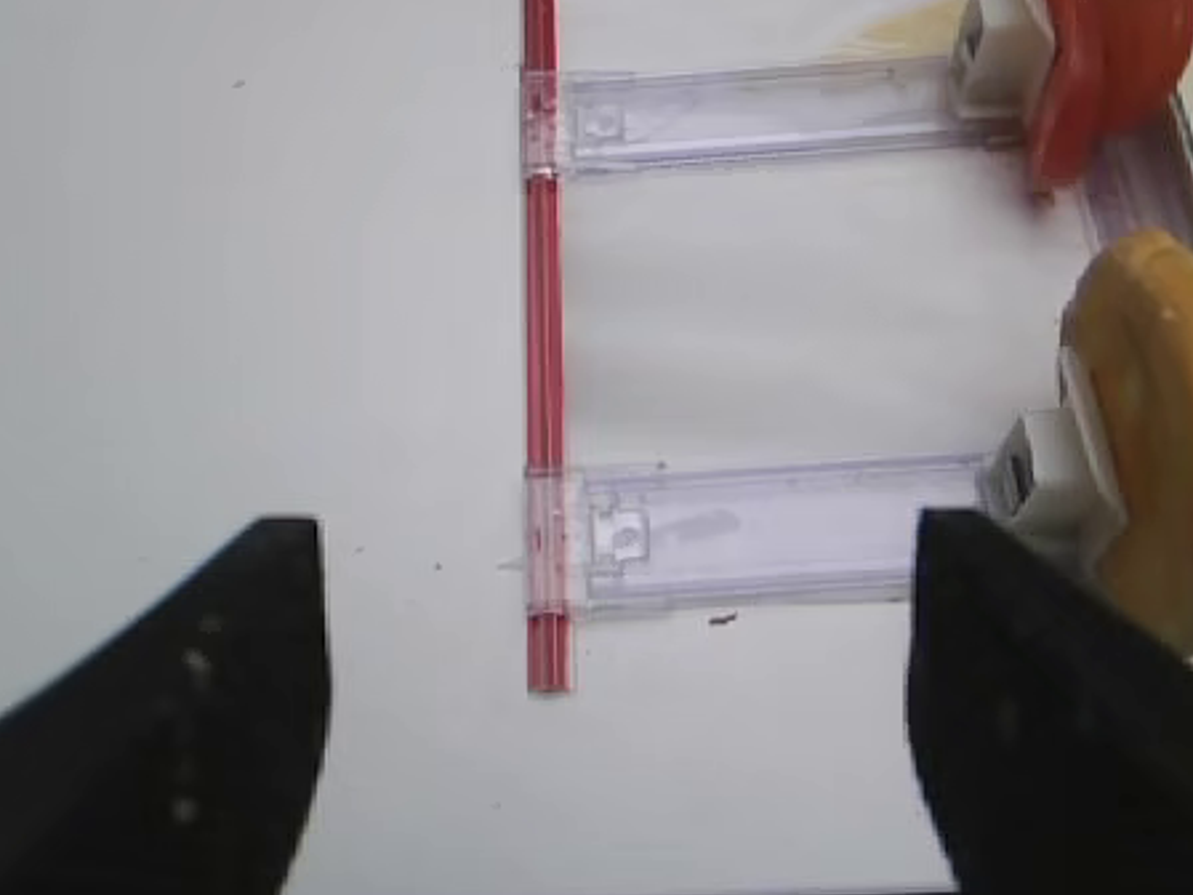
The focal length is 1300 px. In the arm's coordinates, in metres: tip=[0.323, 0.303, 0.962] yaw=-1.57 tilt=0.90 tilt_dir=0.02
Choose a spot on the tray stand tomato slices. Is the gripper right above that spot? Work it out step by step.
Tray stand tomato slices: pixel (1101, 9)
Going straight down, the gripper lands at: (632, 880)
Error right in the image ~ 0.134 m
Error up in the image ~ 0.217 m
Image right, in the arm's axes = (cos(yaw), sin(yaw)) = (cos(-1.57), sin(-1.57)) = (0.001, -1.000)
Image up, in the arm's axes = (-sin(yaw), cos(yaw)) = (1.000, 0.001)
Move = error right * image right + error up * image up = 0.134 * (0.001, -1.000) + 0.217 * (1.000, 0.001) = (0.217, -0.134) m
Target = tip + move = (0.323, 0.303) + (0.217, -0.134) = (0.540, 0.169) m
Distance to move = sqrt(0.217**2 + (-0.134)**2) = 0.255 m
Lined up (within 0.02 m)? 0.255 >= 0.02, so no
